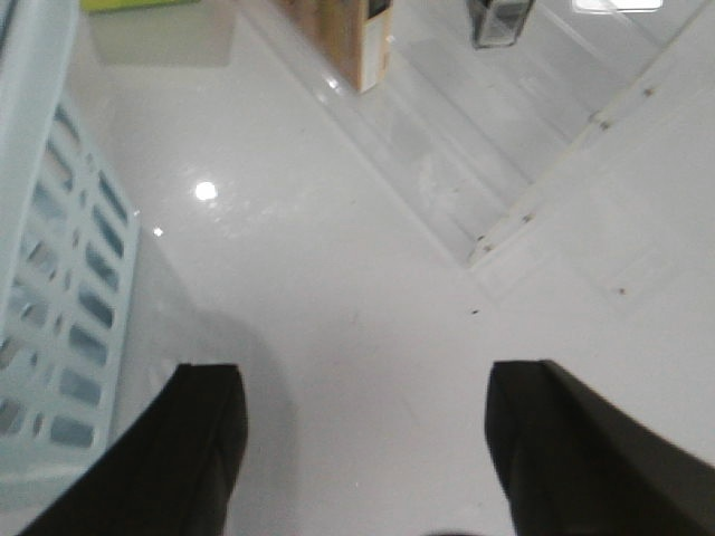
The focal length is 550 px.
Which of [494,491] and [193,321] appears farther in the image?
[193,321]

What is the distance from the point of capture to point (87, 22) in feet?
1.36

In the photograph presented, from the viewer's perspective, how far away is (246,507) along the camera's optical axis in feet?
0.95

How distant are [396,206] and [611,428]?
10.89 inches

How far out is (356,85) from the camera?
0.38 metres

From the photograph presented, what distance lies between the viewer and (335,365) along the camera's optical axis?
1.034ft

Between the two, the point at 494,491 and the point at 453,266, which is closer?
the point at 494,491

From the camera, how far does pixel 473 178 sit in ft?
1.18

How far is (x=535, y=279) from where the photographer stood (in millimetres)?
333

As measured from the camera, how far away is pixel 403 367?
1.031 ft

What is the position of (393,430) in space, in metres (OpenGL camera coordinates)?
(0.022, -0.096, -0.302)

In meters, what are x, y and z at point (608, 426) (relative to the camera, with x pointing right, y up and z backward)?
(0.038, -0.026, -0.084)

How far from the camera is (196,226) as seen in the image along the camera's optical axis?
0.35 m

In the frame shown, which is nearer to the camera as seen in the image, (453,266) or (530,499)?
(530,499)

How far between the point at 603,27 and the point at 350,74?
0.640 feet

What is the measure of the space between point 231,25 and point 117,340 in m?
0.25

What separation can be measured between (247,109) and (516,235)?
7.89 inches

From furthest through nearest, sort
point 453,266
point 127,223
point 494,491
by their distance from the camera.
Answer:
point 453,266 → point 127,223 → point 494,491

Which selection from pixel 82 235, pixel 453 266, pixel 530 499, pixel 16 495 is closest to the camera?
pixel 530 499

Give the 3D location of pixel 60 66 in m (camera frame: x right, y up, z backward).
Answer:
(-0.095, 0.061, -0.181)

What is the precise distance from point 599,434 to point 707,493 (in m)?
0.02

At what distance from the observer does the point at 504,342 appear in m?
0.32

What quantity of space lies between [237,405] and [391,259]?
24.1 centimetres
